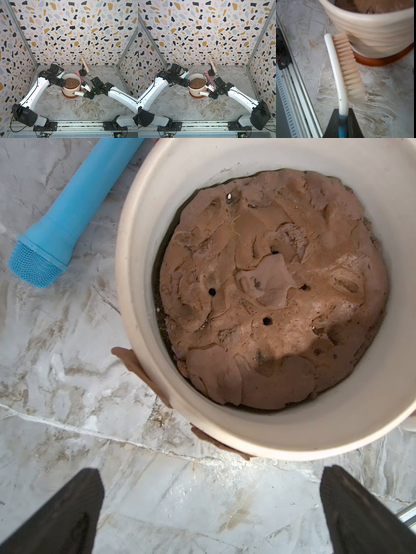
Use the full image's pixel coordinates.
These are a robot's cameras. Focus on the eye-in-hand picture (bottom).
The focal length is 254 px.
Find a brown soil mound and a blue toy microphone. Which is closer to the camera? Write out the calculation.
Brown soil mound: at (271, 288), depth: about 19.6 cm
Blue toy microphone: at (82, 198), depth: about 26.9 cm
Comparison: 19.6 < 26.9
Closer: brown soil mound
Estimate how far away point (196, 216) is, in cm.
19.3
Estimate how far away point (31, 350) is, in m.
0.293
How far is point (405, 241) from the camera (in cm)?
17.2
